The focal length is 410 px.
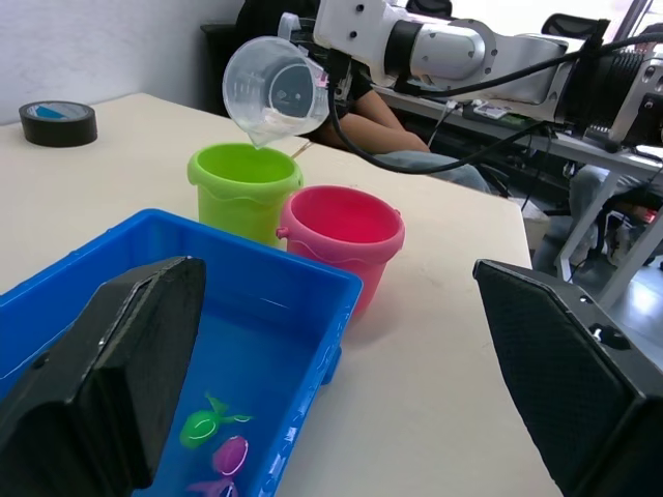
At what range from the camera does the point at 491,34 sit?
0.291m

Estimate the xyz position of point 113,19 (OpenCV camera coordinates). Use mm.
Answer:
(-402, -443, 762)

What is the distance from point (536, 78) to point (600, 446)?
297 mm

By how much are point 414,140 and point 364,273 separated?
0.666 meters

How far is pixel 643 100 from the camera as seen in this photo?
25.9cm

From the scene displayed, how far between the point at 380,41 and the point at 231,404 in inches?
11.18

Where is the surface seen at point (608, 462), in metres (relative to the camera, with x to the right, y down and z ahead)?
(0.043, 0.032, 0.061)

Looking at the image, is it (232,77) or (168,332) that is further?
(232,77)

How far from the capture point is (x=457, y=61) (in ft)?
0.978

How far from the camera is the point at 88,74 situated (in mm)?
751

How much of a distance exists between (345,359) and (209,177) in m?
0.200

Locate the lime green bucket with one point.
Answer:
(246, 178)

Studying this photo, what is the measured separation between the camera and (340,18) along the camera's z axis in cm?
30.9

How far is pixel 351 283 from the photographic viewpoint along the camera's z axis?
298 mm

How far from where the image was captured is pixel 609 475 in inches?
2.42

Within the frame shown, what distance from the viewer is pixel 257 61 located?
0.371 meters

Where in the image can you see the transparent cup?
(275, 90)

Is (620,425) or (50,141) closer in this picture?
(620,425)

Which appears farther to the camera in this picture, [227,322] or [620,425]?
[227,322]

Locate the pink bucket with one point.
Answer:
(342, 231)
